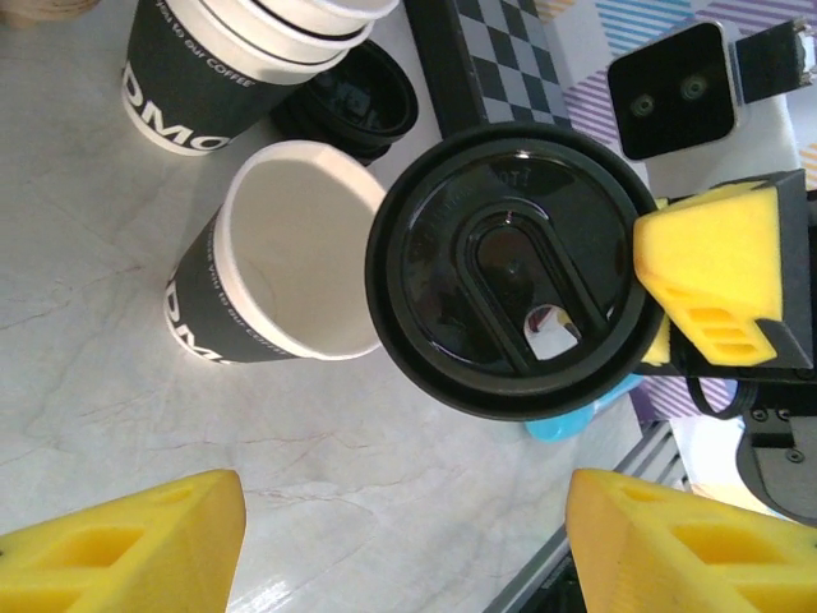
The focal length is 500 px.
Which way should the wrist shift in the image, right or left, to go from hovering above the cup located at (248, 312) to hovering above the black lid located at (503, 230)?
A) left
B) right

B

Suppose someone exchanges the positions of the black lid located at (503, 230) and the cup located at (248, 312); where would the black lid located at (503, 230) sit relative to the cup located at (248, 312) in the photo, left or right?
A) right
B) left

B

